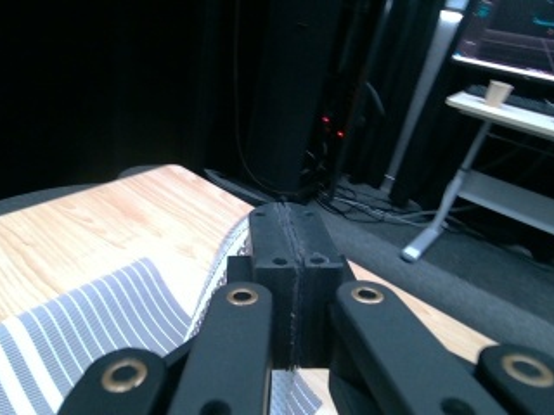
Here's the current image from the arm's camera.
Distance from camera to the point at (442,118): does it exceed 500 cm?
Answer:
Nope
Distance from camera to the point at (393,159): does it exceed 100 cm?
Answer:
Yep
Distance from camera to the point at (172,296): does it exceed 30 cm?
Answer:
Yep
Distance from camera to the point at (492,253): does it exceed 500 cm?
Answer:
Nope
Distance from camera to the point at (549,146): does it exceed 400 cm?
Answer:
Nope
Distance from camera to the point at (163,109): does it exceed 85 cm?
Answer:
Yep
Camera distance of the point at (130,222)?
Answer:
Approximately 57 cm
